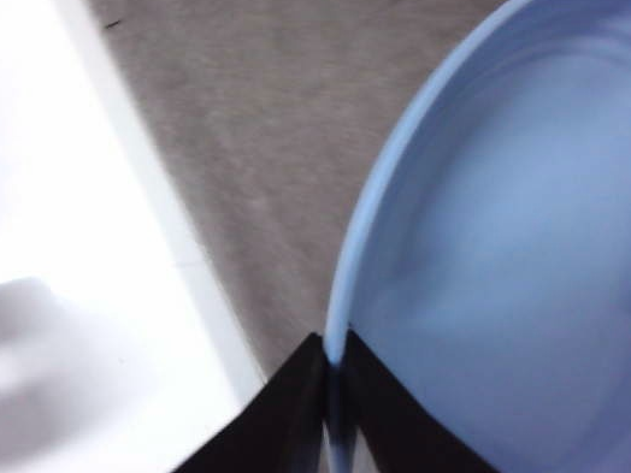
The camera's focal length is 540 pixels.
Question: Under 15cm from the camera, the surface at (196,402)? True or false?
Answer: False.

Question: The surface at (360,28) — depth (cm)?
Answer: Roughly 26.6cm.

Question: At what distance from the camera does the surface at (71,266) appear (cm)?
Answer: About 26.4cm.

